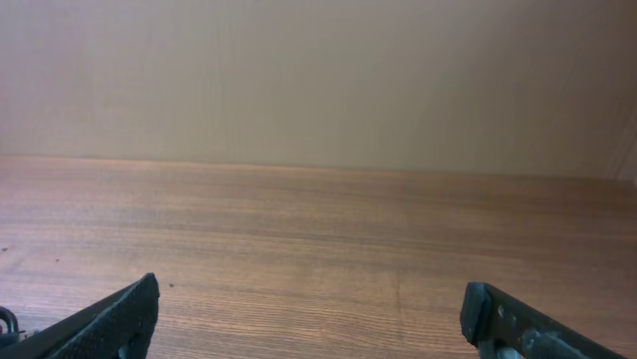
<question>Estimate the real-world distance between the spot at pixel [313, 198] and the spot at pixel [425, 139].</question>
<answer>Estimated: 24.5cm.</answer>
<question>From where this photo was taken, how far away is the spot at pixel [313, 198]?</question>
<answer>Close to 52.1cm.</answer>
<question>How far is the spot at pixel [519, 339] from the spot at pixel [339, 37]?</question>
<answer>That's roughly 53.5cm.</answer>
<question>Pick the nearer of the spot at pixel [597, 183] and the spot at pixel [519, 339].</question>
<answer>Pretty sure it's the spot at pixel [519, 339].</answer>
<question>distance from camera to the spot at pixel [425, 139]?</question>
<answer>That's 59.7cm.</answer>
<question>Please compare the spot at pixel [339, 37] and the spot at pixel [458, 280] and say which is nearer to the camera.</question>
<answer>The spot at pixel [458, 280].</answer>
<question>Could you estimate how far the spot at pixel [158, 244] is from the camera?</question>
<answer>Roughly 41.3cm from the viewpoint.</answer>
